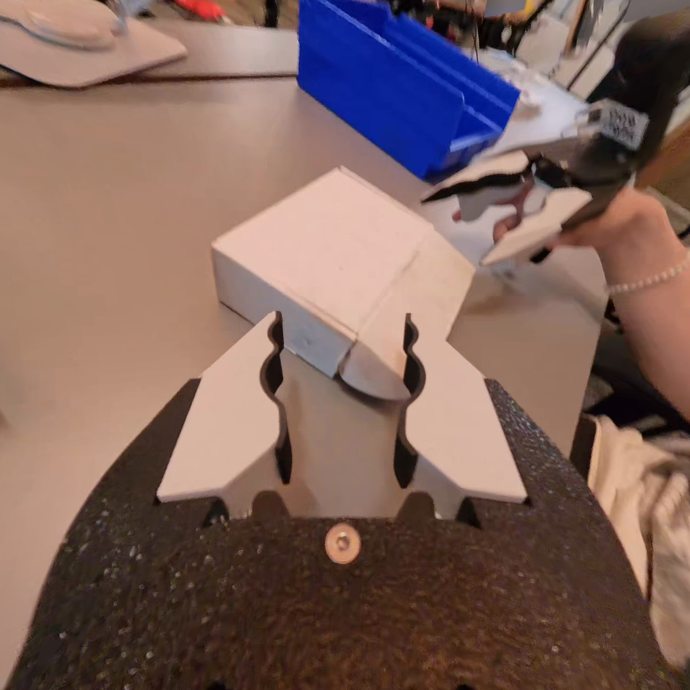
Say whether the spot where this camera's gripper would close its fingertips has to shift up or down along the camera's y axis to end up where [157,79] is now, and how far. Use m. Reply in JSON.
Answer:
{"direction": "up", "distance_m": 0.311}

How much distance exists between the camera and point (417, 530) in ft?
0.170

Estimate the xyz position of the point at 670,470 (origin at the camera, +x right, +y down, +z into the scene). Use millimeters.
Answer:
(307, 118, 273)

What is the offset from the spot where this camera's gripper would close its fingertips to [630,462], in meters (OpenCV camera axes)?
(0.291, 0.134, 0.142)

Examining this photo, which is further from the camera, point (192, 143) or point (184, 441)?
point (192, 143)

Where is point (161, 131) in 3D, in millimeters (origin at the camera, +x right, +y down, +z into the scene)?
(-191, -223, 302)

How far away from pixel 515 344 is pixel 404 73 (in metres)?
0.347

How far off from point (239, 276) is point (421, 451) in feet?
0.505

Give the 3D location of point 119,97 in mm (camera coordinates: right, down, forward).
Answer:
(-241, -265, 310)

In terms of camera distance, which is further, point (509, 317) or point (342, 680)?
point (509, 317)

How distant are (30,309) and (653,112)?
442 millimetres

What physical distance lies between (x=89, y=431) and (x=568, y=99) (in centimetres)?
181.8

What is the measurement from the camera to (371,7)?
468 mm

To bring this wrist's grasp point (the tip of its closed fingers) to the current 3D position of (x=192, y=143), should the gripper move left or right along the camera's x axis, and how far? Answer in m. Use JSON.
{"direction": "left", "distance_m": 0.161}

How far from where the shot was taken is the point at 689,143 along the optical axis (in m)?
2.581

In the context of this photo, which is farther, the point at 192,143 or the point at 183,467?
the point at 192,143

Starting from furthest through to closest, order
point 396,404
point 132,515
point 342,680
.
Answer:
point 396,404, point 132,515, point 342,680

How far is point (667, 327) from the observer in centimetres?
30.0

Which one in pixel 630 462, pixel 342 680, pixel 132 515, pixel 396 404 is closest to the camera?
pixel 342 680

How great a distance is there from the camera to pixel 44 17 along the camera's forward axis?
330 millimetres

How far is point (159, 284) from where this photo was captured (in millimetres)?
209

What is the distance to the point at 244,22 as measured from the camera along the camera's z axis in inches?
103.02

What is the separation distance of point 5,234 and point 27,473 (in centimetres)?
16.6

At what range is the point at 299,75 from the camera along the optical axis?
1.467 feet

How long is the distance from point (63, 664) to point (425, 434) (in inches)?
2.84

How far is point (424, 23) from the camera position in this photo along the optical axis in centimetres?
314.5

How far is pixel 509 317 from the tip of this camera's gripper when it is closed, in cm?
23.4
